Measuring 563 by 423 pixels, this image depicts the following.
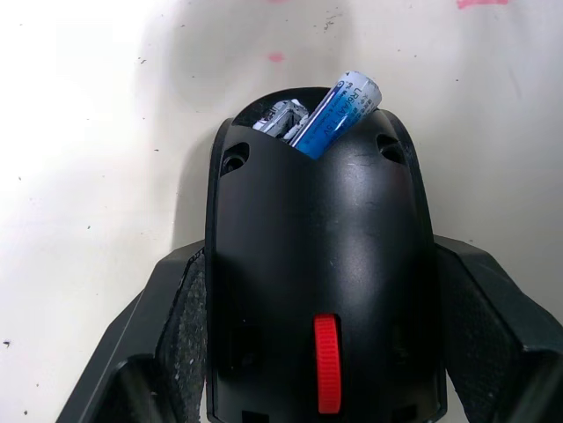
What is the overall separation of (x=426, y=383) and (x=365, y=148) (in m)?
0.058

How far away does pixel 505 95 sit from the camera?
128 mm

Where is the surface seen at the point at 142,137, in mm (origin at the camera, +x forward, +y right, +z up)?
(129, -53, 28)

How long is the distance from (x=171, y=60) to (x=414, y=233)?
12.0 cm

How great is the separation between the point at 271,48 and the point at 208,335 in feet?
0.381

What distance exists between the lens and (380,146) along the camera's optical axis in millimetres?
93

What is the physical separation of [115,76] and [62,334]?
10.1 centimetres

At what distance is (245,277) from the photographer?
79 millimetres

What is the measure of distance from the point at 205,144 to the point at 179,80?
34 mm

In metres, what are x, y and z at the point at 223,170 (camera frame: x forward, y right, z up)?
(0.094, -0.016, 0.011)

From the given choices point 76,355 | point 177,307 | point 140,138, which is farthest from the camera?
point 140,138

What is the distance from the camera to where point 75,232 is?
0.377ft

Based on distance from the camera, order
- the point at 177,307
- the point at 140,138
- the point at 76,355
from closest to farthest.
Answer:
the point at 177,307 < the point at 76,355 < the point at 140,138

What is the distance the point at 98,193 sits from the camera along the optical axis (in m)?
0.120

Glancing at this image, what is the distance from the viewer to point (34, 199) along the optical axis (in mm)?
121

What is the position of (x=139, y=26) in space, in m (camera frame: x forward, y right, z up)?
(0.152, -0.064, 0.083)

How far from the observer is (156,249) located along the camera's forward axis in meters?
0.111

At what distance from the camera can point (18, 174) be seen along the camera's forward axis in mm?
125

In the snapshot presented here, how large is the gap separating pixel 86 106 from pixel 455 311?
14.6 centimetres

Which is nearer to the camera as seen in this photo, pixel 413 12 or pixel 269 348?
pixel 269 348

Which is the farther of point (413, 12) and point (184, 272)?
point (413, 12)

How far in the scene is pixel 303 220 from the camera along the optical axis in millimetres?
83

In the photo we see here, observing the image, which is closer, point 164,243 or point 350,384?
point 350,384
